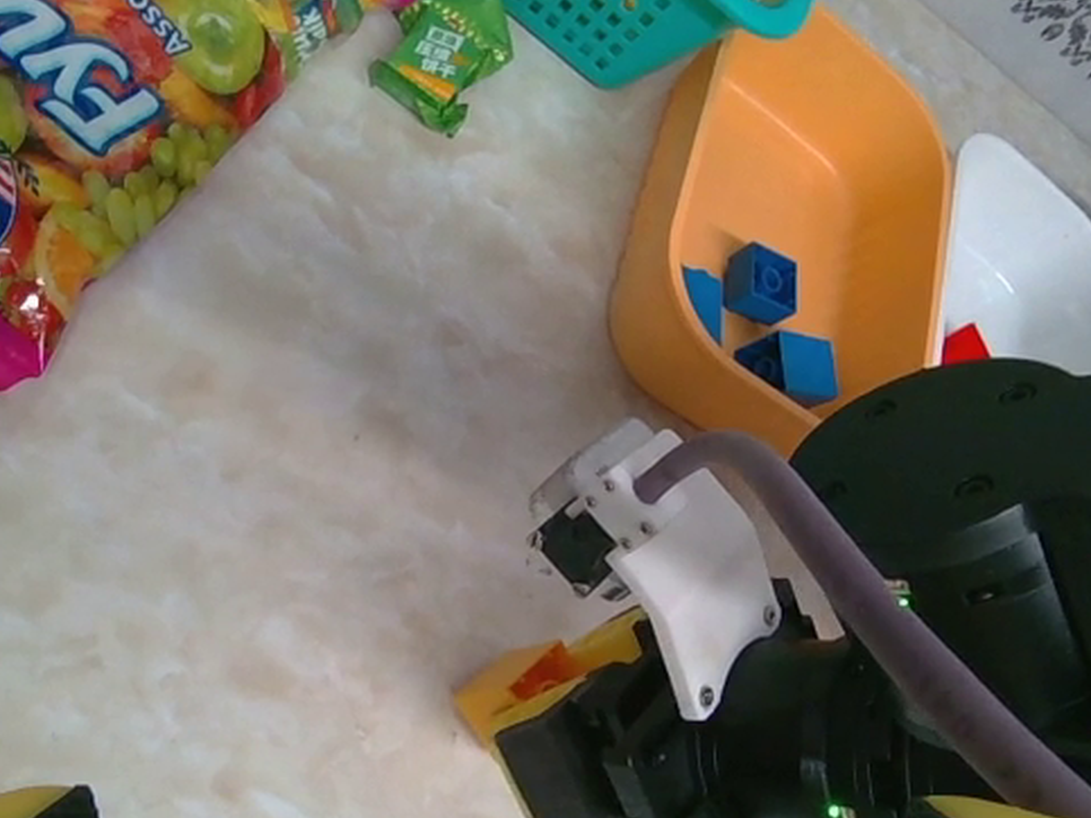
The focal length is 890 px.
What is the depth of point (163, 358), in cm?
32.6
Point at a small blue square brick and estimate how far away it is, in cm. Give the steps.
Position in the image: (762, 279)
Endpoints: (760, 245), (760, 322)
Apparent span = 322 - 245 = 77 px
Real span ~ 4.2 cm
Depth = focal length * real span / apparent span = 890 * 4.2 / 77 = 48.5 cm
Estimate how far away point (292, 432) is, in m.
0.344
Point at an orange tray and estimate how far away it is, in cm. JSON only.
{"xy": [796, 148], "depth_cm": 52.9}
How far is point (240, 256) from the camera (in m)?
0.350
